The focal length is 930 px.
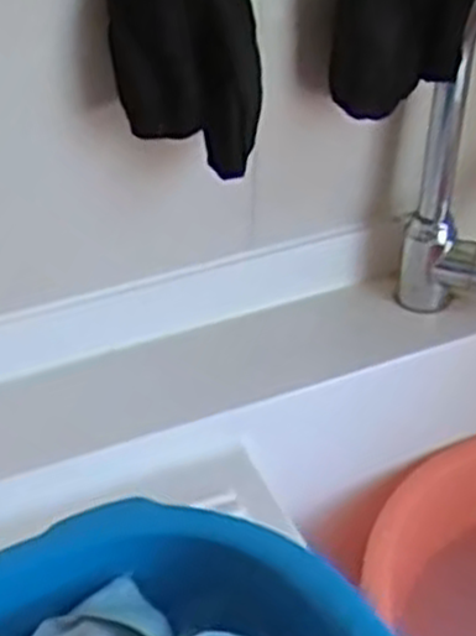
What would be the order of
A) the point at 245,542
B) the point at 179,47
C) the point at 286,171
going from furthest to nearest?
the point at 286,171 → the point at 179,47 → the point at 245,542

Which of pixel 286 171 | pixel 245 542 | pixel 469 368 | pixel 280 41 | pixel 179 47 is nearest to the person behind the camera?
pixel 245 542

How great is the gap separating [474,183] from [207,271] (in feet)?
0.907

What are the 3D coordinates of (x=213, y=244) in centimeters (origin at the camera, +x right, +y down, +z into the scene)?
(-2.0, -5.7, 72.4)

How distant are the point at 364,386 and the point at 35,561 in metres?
0.339

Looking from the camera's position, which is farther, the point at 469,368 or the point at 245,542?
the point at 469,368

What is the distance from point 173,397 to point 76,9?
0.326 metres

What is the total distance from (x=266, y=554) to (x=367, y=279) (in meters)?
0.411

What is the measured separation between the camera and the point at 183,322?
73.9 centimetres

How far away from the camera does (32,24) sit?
1.892 ft

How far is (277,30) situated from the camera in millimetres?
611

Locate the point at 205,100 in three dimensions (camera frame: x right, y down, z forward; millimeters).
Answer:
(-20, -131, 565)

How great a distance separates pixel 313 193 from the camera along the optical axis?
2.355 feet

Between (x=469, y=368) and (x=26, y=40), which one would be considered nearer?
(x=26, y=40)

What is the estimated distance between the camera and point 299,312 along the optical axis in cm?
77.0

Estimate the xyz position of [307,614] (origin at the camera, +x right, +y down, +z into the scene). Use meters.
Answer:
(0.031, 0.133, 0.419)

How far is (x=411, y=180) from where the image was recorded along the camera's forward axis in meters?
0.756

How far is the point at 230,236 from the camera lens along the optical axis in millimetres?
725

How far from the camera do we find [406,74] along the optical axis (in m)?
0.648

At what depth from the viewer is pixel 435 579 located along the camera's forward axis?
802 mm

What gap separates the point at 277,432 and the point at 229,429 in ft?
0.127

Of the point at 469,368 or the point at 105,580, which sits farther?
the point at 469,368

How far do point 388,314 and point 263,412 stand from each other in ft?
0.546
